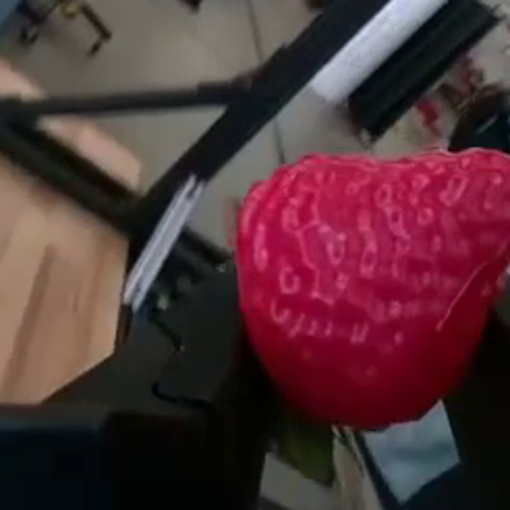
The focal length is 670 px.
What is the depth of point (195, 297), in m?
0.08
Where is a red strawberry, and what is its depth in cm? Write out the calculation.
Pixel: (380, 241)
Opposite edges: (241, 296), (502, 286)
Size in the image = sqrt((502 - 241)^2 + (296 - 286)^2) = 261 px
True size ≈ 3.0 cm
Depth = focal length * true size / size in the image = 670 * 3.0 / 261 = 7.7 cm
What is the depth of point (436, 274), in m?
0.07
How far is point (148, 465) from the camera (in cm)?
4.3
